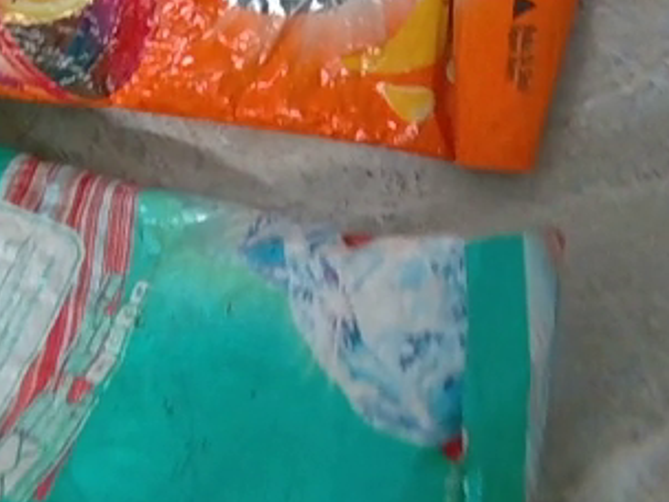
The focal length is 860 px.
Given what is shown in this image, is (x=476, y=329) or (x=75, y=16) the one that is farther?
(x=75, y=16)

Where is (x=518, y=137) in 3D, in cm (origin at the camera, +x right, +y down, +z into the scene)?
(2.3, -1.4, 10.8)

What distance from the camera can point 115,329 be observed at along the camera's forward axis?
4.67 inches

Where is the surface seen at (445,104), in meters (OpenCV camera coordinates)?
(0.014, -0.019, 0.114)

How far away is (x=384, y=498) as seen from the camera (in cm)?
8.6

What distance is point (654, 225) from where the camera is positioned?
10.6 centimetres

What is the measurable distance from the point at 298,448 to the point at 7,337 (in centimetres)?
5.7

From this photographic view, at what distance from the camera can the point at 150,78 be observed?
4.97 inches

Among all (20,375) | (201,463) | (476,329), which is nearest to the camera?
(476,329)

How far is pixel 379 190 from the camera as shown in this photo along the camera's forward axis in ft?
0.407

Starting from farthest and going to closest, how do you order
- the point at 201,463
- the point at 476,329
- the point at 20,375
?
the point at 20,375 → the point at 201,463 → the point at 476,329

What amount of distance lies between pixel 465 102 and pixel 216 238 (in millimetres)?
37

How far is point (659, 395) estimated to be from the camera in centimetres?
10.5

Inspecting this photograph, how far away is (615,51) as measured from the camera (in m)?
0.108

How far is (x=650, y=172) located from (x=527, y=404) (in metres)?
0.042

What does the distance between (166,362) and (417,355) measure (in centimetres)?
4.0

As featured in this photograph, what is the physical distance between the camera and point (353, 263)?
9.5 cm

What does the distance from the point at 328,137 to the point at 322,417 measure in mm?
45

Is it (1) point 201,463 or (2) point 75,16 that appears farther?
(2) point 75,16

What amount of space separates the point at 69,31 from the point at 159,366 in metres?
0.052

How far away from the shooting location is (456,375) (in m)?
0.082

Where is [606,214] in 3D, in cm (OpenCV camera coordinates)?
(3.4, -0.4, 10.8)
